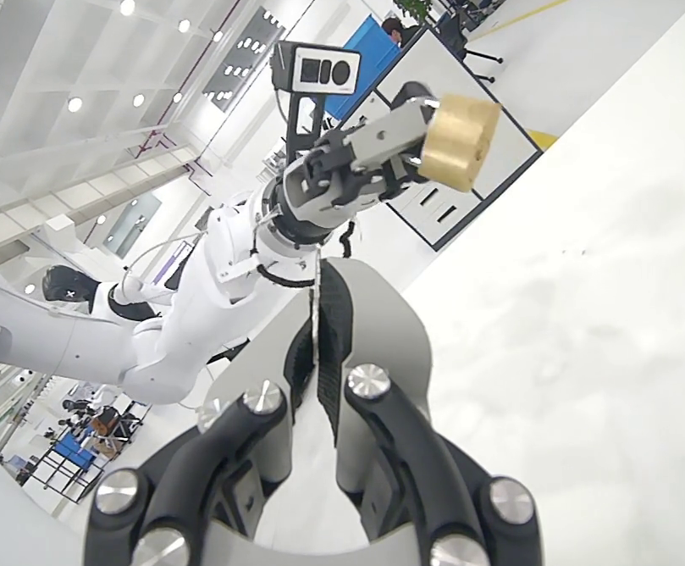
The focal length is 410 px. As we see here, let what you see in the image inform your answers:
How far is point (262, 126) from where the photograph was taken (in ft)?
19.98

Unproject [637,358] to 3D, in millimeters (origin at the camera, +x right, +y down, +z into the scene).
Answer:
(195, 50, 282)

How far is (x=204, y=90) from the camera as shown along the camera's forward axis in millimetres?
6224

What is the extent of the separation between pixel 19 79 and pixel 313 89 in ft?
17.25

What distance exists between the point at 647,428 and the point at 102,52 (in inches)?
241.69

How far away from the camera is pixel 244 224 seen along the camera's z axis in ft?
1.18

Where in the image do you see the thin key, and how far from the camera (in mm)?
(316, 320), 107 mm

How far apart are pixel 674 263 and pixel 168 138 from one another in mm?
7295

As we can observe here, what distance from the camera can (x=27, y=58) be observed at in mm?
3717

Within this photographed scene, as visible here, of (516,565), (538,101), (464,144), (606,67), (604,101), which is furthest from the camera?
(538,101)

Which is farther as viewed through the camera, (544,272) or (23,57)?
(23,57)

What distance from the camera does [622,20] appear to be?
2438mm

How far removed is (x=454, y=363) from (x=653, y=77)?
0.39 m

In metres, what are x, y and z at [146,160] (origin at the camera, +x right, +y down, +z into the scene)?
(-3.199, -2.048, 6.310)

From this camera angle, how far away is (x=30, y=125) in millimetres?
4333

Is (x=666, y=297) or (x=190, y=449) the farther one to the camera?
(x=666, y=297)

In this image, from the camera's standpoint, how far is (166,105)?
20.479 ft

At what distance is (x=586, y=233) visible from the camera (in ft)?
1.32
